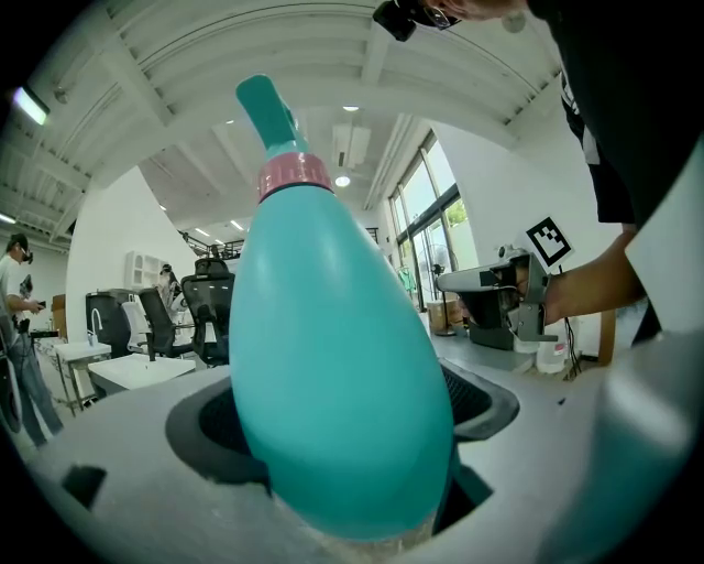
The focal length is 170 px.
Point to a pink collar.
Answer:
[294, 174]

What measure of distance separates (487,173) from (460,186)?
25.21 inches

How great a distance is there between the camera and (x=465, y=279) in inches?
7.85

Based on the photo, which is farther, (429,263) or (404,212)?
(404,212)

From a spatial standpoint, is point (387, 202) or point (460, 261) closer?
point (460, 261)

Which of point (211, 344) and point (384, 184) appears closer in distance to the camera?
point (211, 344)

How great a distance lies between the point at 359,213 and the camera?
693.0 cm

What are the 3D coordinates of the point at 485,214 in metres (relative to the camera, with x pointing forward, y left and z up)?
(2.120, -2.117, 1.059)

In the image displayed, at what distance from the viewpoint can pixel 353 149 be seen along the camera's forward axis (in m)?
4.251

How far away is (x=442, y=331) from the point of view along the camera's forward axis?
271.9 cm

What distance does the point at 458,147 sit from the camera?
87.28 inches

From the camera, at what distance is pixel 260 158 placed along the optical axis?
4.221 metres

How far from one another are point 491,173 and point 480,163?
0.286 m

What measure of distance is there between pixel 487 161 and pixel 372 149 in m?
4.000

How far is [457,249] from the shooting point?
3.371 metres

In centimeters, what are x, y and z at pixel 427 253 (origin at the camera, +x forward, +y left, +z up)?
(455.9, -217.7, 78.2)

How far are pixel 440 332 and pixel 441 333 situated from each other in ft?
0.249

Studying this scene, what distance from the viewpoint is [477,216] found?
227.7 centimetres
